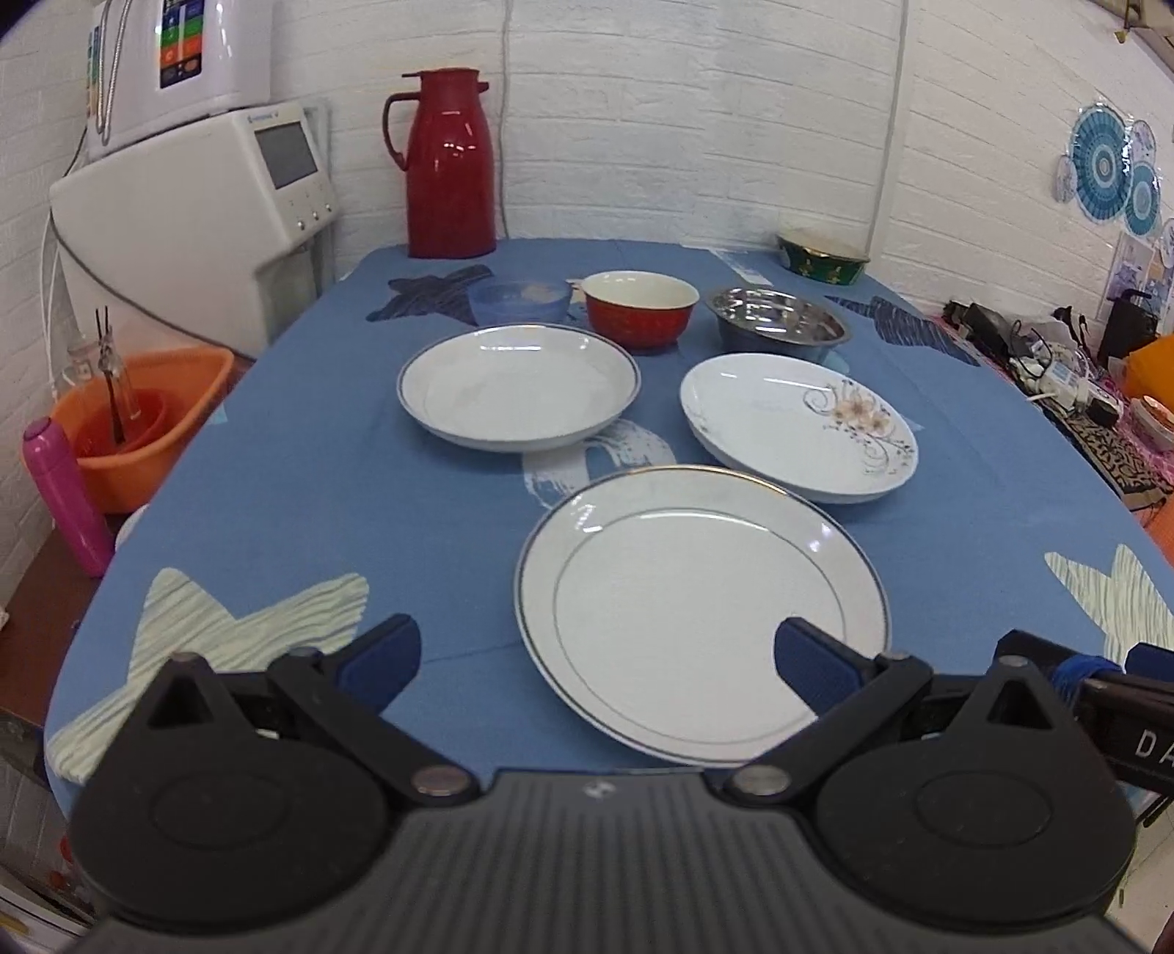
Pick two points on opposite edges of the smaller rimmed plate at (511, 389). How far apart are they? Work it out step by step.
Physical size ≈ 17.2 cm
Edge pixels: (400, 401), (639, 375)
Apparent size = √((639 - 400)² + (401 - 375)²) = 240 px
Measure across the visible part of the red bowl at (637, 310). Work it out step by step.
Physical size ≈ 9.1 cm
Edge pixels: (586, 305), (690, 315)
Apparent size = √((690 - 586)² + (315 - 305)²) = 104 px
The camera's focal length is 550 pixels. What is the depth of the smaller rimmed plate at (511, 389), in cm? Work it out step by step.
Distance from the camera = focal length · physical size / apparent size = 550 · 17.2 / 240 = 39.4 cm
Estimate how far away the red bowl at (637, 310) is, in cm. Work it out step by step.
Distance from the camera = focal length · physical size / apparent size = 550 · 9.1 / 104 = 48.1 cm
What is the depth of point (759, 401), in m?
0.42
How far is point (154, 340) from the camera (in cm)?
60.0
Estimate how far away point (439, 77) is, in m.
0.57
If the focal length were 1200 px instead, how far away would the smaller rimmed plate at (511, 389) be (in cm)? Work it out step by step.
Distance from the camera = focal length · physical size / apparent size = 1200 · 17.2 / 240 = 86.0 cm
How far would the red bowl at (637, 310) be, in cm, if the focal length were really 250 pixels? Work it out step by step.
Distance from the camera = focal length · physical size / apparent size = 250 · 9.1 / 104 = 21.9 cm
